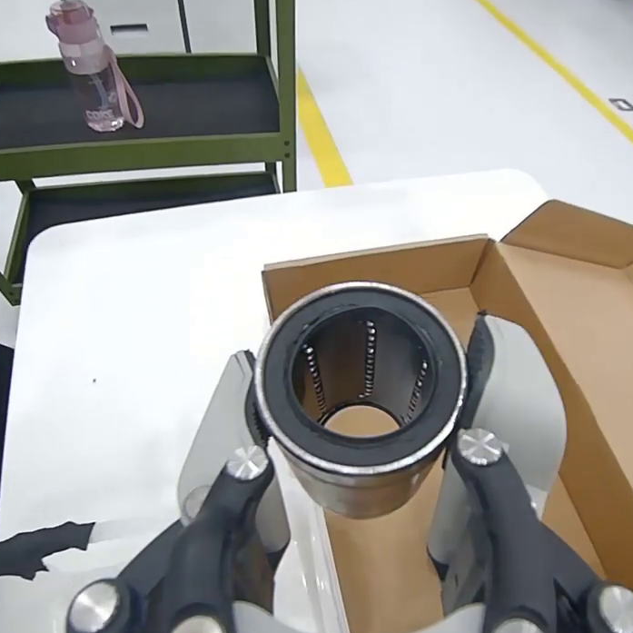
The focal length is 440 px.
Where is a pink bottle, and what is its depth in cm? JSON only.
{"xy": [104, 94], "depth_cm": 80.2}
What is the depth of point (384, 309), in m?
0.117
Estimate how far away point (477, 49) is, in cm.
223.1
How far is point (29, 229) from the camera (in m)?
1.002
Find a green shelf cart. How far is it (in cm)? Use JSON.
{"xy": [4, 121], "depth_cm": 80.3}
